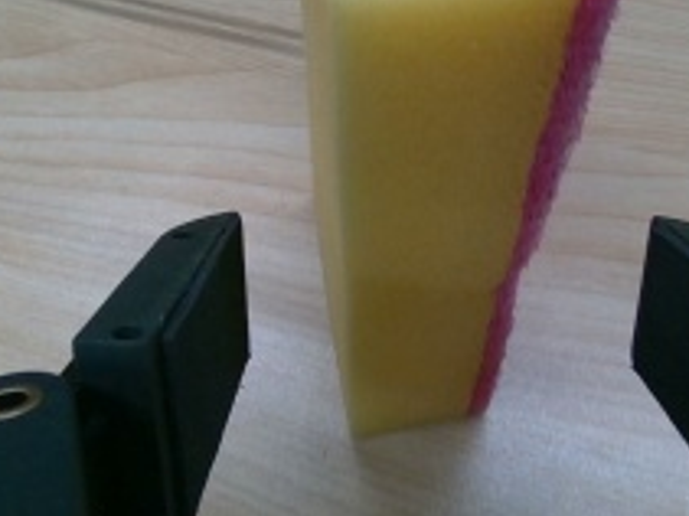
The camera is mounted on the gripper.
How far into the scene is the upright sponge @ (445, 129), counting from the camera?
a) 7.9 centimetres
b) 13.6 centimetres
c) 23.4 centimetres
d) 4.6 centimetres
a)
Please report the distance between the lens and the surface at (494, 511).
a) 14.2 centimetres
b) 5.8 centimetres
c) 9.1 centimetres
a)
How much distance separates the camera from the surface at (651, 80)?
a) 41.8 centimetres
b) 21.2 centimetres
b)
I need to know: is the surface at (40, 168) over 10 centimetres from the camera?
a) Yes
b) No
a)
